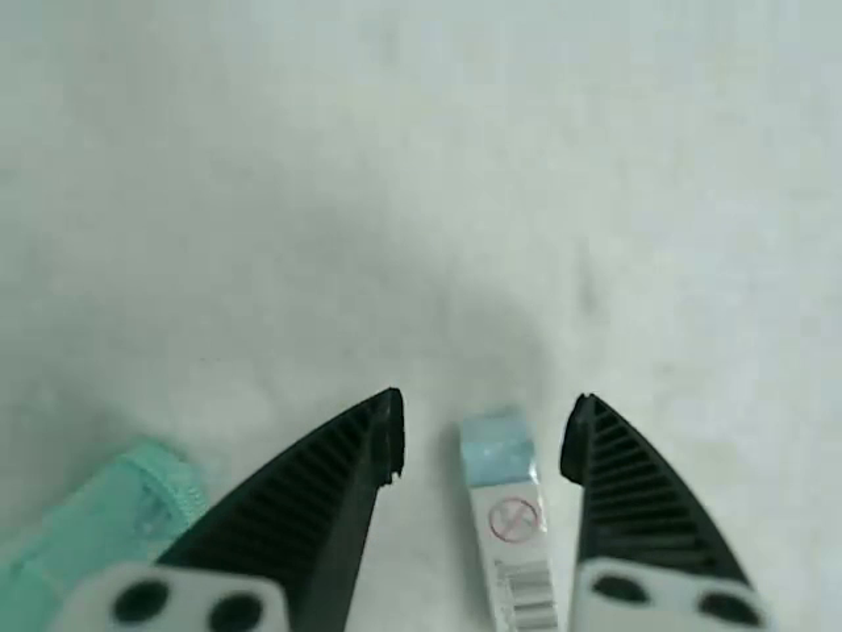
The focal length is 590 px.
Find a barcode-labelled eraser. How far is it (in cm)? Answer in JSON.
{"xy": [503, 526], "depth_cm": 16.3}
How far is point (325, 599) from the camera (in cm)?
9.2
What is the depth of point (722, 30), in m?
0.141
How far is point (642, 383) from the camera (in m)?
0.164
